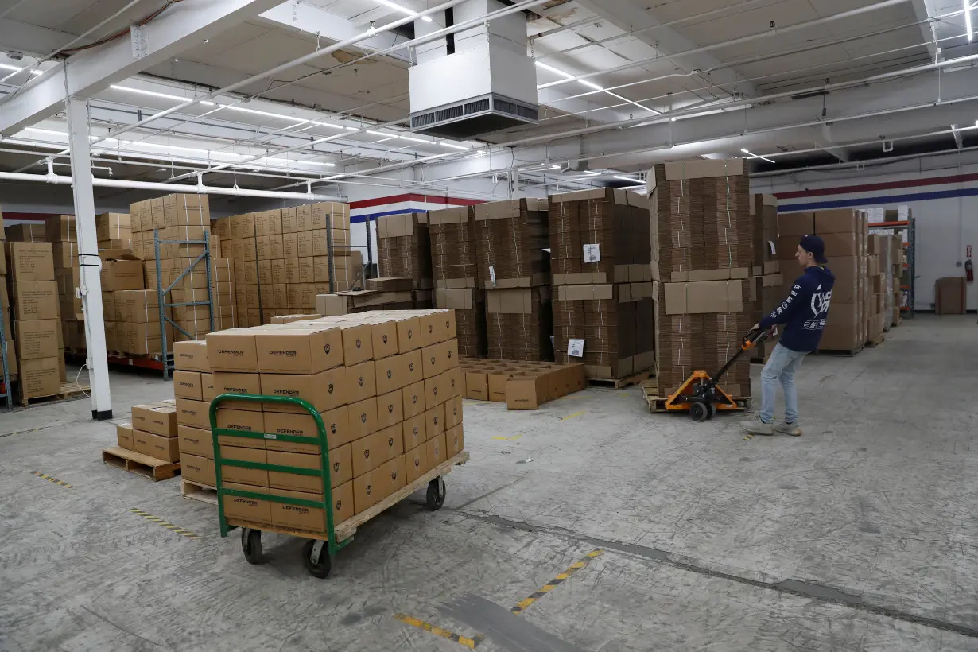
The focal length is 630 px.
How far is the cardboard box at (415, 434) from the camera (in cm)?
404.3
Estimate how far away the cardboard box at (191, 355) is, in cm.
484.8
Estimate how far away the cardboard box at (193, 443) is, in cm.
473.8
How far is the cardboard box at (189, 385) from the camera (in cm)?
487.3
